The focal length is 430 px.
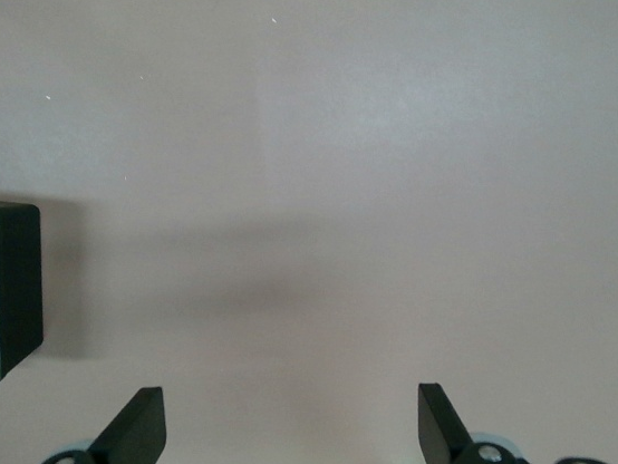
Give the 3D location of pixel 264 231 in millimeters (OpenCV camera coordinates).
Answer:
(-64, -1, 634)

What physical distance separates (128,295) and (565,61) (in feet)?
2.32

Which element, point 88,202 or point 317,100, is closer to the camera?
point 317,100

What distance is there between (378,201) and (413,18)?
0.25 metres

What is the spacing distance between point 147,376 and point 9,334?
0.659ft

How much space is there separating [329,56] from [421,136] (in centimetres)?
16.7

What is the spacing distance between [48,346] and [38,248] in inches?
6.44

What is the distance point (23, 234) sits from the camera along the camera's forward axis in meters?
0.60

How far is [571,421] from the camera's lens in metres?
0.66

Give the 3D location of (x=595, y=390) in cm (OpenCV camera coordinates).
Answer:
(44.4, 24.7, 64.9)

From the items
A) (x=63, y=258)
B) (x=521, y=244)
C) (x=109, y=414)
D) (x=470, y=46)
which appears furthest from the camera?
(x=109, y=414)

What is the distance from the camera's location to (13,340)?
59.6 cm

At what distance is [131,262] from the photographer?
0.65 meters

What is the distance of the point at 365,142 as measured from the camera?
60.4cm

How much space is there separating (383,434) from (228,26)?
652 millimetres

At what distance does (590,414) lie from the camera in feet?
2.15

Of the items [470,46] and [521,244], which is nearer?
[470,46]

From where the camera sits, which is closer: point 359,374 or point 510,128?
point 510,128

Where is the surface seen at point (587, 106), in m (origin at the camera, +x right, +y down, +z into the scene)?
(0.383, -0.173, 0.579)

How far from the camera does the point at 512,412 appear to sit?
66.3 cm

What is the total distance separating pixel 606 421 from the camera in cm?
65.7

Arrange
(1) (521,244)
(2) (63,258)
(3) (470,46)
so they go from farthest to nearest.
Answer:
(2) (63,258)
(1) (521,244)
(3) (470,46)

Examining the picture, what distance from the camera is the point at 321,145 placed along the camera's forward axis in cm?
60.9
